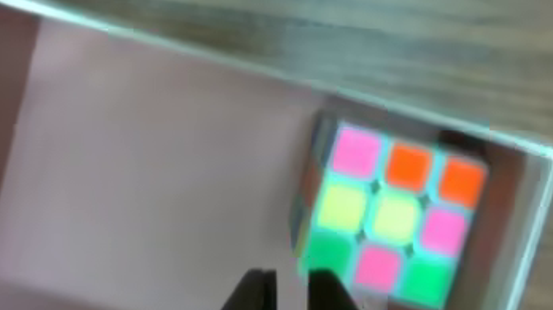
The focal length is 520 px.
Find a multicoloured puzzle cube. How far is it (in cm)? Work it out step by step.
Position in the image: (390, 193)
Edge pixels: (363, 291), (405, 141)
Apparent size = sqrt((405 - 363)^2 + (291 - 141)^2) = 156 px
True size ≈ 5.5 cm
Depth = focal length * true size / apparent size = 520 * 5.5 / 156 = 18.3 cm
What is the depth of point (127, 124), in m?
0.232
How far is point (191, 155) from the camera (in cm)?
23.4
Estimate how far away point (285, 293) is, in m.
0.241
